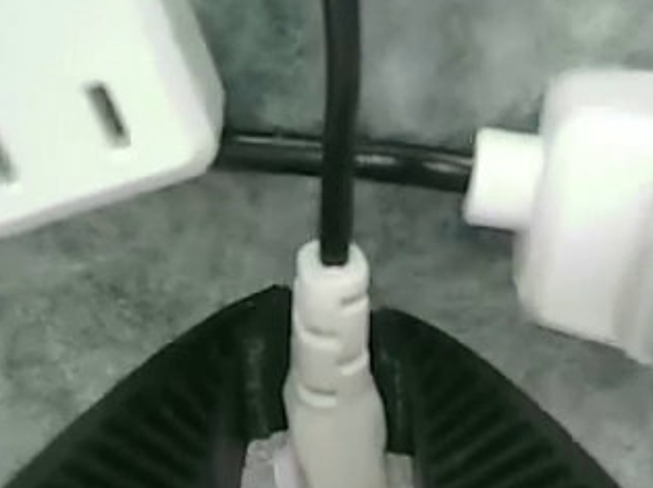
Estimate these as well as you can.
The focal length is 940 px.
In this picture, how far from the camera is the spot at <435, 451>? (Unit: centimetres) The spot at <435, 451> sits about 10.4 cm away.
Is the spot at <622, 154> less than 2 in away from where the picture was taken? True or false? false
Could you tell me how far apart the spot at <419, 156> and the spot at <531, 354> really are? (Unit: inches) Around 1.5 in.
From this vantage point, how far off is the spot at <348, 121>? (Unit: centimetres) It's 10.6 cm away.
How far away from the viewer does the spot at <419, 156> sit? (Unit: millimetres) Its depth is about 113 mm.
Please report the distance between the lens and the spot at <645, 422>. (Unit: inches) The spot at <645, 422> sits about 5.4 in away.
